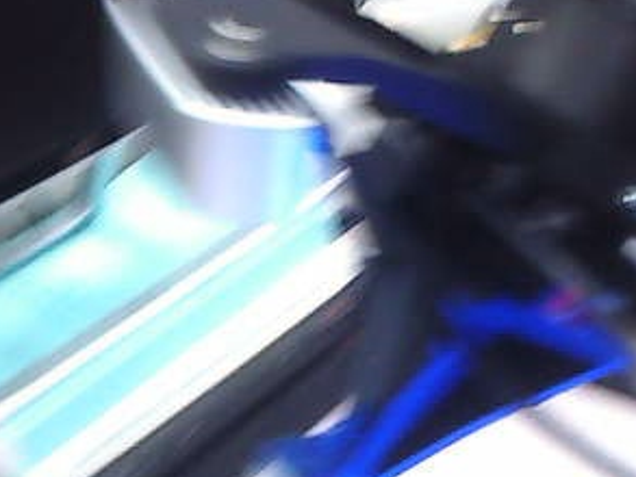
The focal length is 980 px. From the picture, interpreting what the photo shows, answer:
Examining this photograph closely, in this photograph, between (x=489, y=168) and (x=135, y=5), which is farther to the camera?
(x=489, y=168)

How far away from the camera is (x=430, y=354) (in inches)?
9.09

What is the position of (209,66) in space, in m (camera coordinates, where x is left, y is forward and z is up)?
(0.019, 0.173, 0.030)

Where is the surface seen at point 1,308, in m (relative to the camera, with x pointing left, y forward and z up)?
(0.190, 0.591, -0.042)

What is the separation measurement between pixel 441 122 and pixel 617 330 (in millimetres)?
53

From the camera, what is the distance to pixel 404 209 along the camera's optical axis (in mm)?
223

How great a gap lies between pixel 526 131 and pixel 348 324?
0.435 m

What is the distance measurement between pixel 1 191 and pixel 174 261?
120mm

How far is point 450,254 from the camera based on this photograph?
0.693ft

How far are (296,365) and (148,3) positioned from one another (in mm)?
435

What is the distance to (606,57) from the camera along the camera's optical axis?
7.90 inches

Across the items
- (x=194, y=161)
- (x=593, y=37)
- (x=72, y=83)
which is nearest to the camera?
(x=194, y=161)

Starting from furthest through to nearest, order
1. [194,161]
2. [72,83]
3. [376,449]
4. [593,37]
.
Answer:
1. [72,83]
2. [376,449]
3. [593,37]
4. [194,161]

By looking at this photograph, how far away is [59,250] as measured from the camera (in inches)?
25.28

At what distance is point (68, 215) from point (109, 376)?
175 millimetres

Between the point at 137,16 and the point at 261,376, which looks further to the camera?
the point at 261,376

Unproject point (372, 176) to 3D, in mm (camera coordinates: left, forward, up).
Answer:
(-13, 227, 14)

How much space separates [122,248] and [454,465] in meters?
0.248

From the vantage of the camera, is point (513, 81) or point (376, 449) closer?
point (513, 81)

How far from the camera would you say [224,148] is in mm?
174

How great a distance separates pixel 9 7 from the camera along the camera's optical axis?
506mm

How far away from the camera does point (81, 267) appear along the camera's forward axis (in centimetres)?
62.0

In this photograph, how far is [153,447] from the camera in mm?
539
